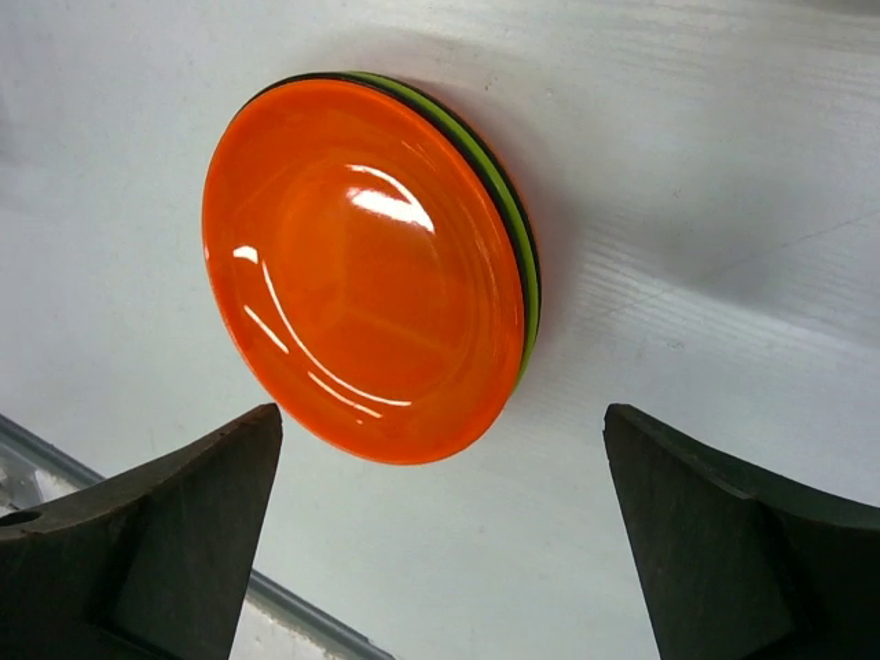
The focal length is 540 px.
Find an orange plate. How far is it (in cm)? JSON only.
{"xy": [359, 253], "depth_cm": 22.7}
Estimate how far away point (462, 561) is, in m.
0.301
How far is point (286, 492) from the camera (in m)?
0.353
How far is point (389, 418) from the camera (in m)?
0.240
